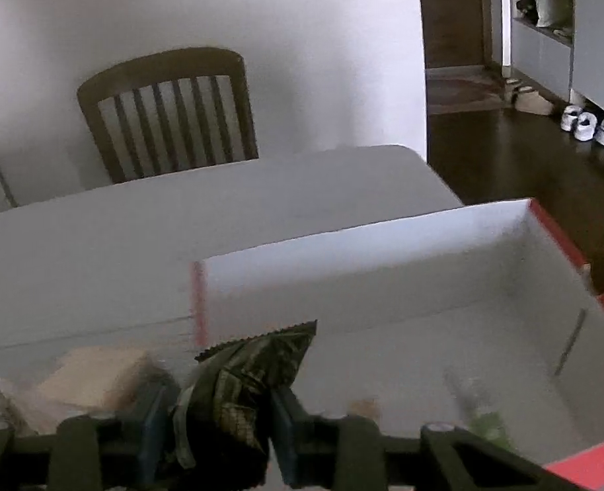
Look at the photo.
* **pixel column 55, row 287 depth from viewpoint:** 20.4 inches
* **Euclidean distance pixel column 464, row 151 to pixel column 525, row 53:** 40.7 inches
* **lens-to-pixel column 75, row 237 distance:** 23.4 inches
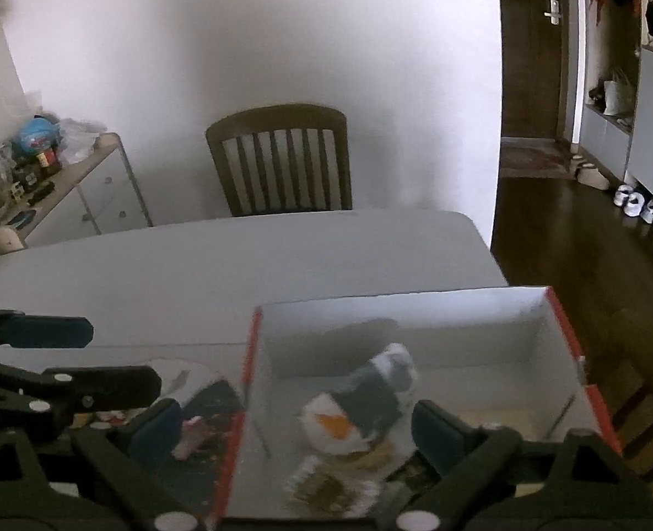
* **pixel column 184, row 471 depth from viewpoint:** 13.6 inches
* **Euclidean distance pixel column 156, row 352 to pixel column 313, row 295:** 8.6 inches
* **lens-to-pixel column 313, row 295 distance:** 21.0 inches
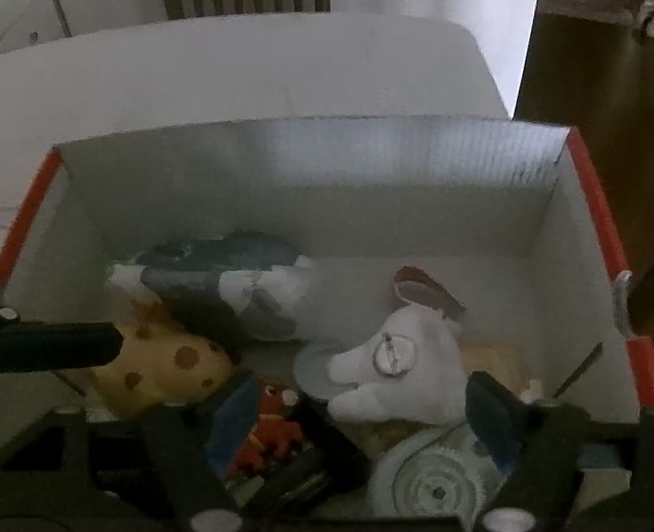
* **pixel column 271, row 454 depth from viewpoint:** 8.4 inches
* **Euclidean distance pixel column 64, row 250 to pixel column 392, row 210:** 7.4 inches
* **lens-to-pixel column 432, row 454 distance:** 7.1 inches
